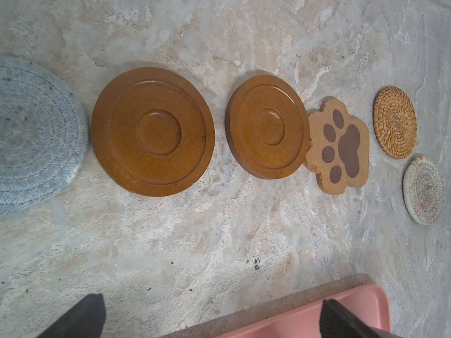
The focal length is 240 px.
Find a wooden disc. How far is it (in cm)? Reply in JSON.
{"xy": [153, 129], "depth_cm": 21.8}
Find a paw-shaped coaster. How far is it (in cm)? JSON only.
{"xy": [337, 155], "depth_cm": 31.3}
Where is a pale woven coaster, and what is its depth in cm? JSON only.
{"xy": [396, 127], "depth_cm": 37.5}
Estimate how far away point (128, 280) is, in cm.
20.4
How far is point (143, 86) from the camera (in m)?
0.211
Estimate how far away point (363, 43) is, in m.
0.360
